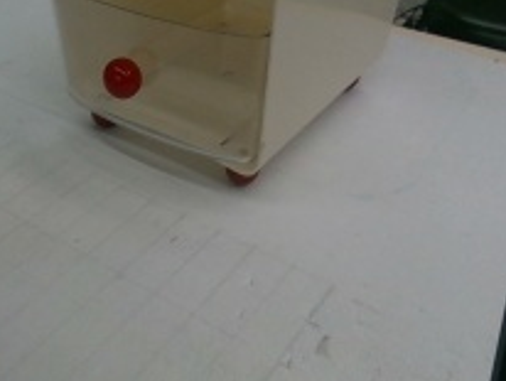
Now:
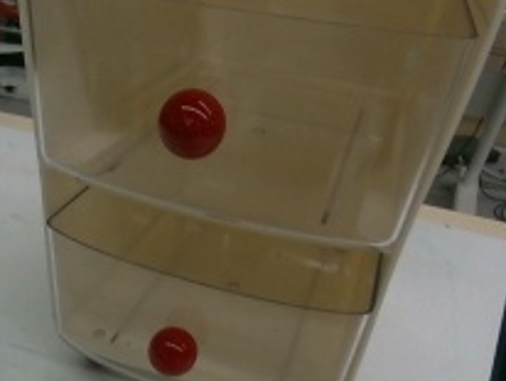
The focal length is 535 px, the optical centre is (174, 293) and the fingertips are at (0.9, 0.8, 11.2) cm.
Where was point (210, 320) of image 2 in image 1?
[159, 63]
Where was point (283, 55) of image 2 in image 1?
out of view
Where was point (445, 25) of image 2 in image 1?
out of view
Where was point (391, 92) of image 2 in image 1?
out of view
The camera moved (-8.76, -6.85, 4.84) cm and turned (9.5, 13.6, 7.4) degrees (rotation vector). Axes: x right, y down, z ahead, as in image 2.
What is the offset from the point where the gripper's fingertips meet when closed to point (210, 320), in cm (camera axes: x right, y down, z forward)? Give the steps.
In image 1: (159, 63)
Lens distortion: small
Corrected for the turn = (159, 63) rotated by (-9.5, -13.6, -7.4) degrees = (9, 167)
Parallax in x = 9 - 210 = -201 px
Pixels from centre = 9 - 174 = -165 px
Depth = (focal length · move right - pixels from centre · move ahead) / parallax = (535 · (-8.76) - (-165) · 4.84) / (-201) = (-4686.6 - (-798.6)) / (-201) = -3888 / (-201) = 19.3 cm
Right of the camera = (x - centre x) · depth / focal length = (210 - 174) · 19.3 / 535 = 1.3 cm
Down from the camera = (y - centre y) · depth / focal length = (320 - 293) · 19.3 / 535 = 1.0 cm
Offset = (right, down, depth) - fingertips = (1.3, 1.0, 19.3) - (0.9, 0.8, 11.2) = (0.4, 0.2, 8.1) cm
Between the fingers? no
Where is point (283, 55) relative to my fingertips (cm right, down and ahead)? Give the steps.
In image 1: out of view, so can't triangulate
Estimated depth ≈ 13.6 cm
Right of the camera = (x - centre x) · depth / focal length = (283 - 174) · 13.6 / 535 = 2.8 cm
Down from the camera = (y - centre y) · depth / focal length = (55 - 293) · 13.6 / 535 = -6.1 cm
Offset = (right, down, depth) - fingertips = (2.8, -6.1, 13.6) - (0.9, 0.8, 11.2) = (1.9, -6.9, 2.4) cm
Between the fingers? no
